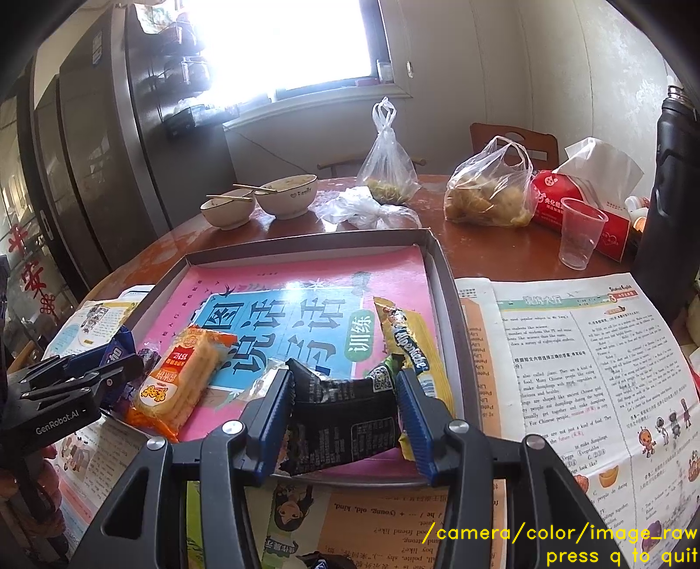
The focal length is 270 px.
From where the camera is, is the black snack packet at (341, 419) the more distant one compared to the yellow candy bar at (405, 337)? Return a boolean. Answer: False
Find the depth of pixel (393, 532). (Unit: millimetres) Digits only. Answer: 100
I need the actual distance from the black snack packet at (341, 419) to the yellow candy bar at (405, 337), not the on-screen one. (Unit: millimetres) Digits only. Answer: 68
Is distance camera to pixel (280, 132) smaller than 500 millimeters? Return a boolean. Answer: False
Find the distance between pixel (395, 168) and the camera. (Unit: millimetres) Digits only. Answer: 400
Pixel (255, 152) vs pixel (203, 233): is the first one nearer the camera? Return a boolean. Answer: False
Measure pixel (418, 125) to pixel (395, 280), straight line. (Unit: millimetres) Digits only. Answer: 1135
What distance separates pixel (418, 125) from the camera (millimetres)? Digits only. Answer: 990
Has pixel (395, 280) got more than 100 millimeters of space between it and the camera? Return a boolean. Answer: True
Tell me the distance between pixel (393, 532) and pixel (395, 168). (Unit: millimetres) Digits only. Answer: 459
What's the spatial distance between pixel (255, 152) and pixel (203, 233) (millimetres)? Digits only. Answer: 919
